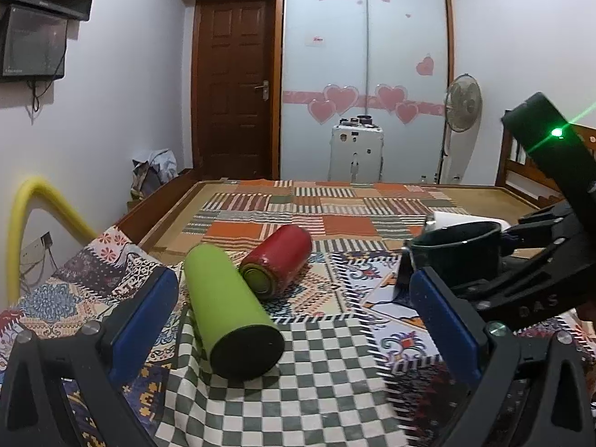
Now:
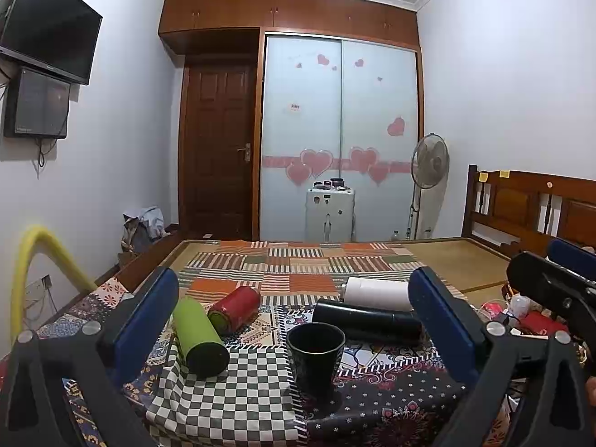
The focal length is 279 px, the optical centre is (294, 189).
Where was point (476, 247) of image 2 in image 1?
[511, 197]
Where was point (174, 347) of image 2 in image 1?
[188, 328]
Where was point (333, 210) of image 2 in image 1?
[361, 149]
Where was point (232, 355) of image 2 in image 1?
[283, 337]
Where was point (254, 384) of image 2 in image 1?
[327, 388]
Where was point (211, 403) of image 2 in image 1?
[260, 432]
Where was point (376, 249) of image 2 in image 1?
[411, 192]
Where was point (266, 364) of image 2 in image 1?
[338, 349]
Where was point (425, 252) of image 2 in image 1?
[464, 197]
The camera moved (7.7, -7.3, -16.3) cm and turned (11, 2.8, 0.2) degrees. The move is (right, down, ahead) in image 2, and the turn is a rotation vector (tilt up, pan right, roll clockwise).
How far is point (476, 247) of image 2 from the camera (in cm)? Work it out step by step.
Match in image 1: (511, 197)
Lens distortion: too large to triangulate
Depth by eye: about 150.4 cm
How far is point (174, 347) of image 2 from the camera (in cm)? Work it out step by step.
Match in image 1: (188, 328)
Lens distortion: too large to triangulate
Depth by eye: about 36.1 cm
